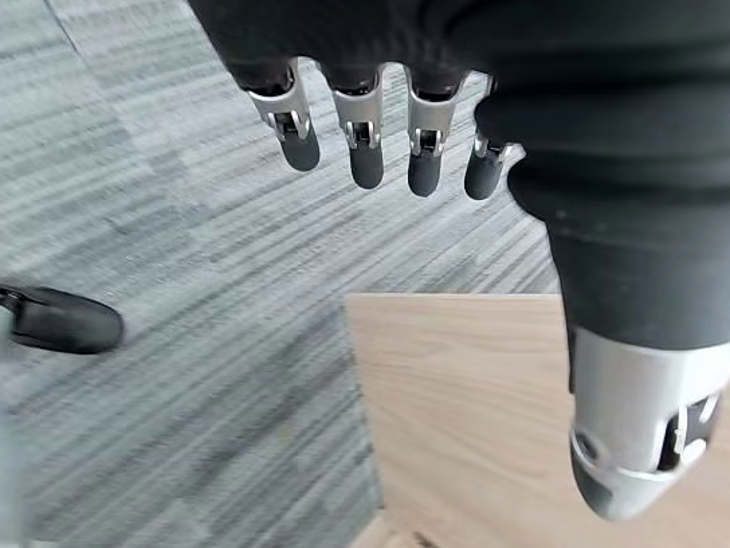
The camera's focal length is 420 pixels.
(1) Could you check if the surface at x=603, y=325 is closer to the camera than 3 centimeters?
Solution: No.
(2) Now determine: the surface at x=199, y=285 or the surface at x=411, y=243, which is farther from the camera?
Solution: surface at x=411, y=243
(3) how far the surface at x=246, y=383 from the surface at x=603, y=325
I need it in cm. A rough figure will do. Just the number.
Solution: 61
(4) Guess how far the surface at x=246, y=383 is from the lens. I need it in cm. A rough figure will do. Just the number.
Solution: 62
(5) Does the surface at x=303, y=145 sit beyond the 8 centimeters mark from the camera?
Solution: Yes.
(6) Give me the direct distance from the surface at x=201, y=314 to the surface at x=303, y=145. I need it in cm. A rough figure will do. Just the number.
Solution: 48
(7) What is the depth value of the surface at x=201, y=314 (cm)? A rough figure will do. Just the number.
Solution: 60
(8) How far is the surface at x=342, y=254 from me, looking through this camera (cm)? A rough figure will do. Just the number.
Solution: 72
